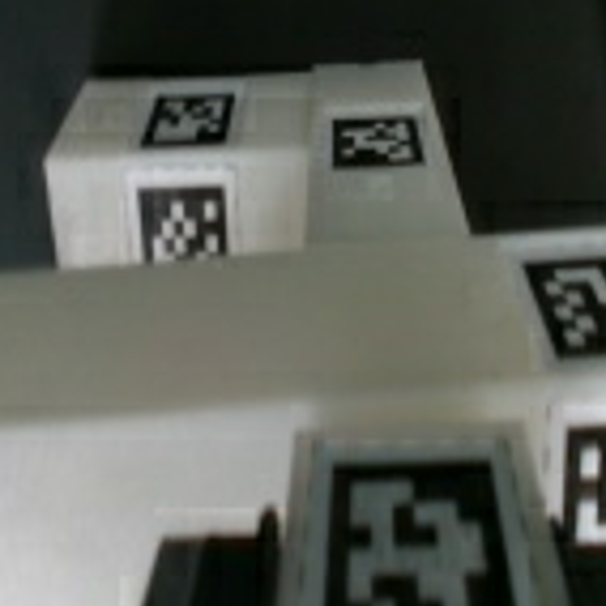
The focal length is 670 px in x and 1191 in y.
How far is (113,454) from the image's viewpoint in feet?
0.316

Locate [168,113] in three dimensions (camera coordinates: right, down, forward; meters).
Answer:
(-0.034, -0.027, 0.174)

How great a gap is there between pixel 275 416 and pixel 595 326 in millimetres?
50

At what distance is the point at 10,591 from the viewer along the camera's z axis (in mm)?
102

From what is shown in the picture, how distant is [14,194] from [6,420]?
0.110 metres

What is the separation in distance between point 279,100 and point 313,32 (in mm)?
16

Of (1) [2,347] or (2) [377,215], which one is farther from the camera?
(2) [377,215]

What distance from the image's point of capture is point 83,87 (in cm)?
18.7

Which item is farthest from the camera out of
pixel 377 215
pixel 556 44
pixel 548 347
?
pixel 556 44

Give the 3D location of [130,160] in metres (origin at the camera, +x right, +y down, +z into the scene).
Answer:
(-0.040, -0.019, 0.161)

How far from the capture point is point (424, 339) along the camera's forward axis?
0.101 m

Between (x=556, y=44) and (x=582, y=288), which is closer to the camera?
(x=582, y=288)

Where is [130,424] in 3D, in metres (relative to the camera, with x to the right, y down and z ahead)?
(-0.023, 0.009, 0.095)

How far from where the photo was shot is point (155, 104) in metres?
0.176

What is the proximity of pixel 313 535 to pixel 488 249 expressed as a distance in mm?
57

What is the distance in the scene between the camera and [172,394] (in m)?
0.097

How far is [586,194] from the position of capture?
0.617 ft

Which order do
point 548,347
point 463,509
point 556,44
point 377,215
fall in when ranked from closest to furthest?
1. point 463,509
2. point 548,347
3. point 377,215
4. point 556,44

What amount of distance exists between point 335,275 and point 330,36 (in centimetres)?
7.7

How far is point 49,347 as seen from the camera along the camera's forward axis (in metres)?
0.106

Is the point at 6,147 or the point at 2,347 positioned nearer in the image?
the point at 2,347

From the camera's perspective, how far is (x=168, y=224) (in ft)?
0.538

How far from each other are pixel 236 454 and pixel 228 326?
0.048 ft
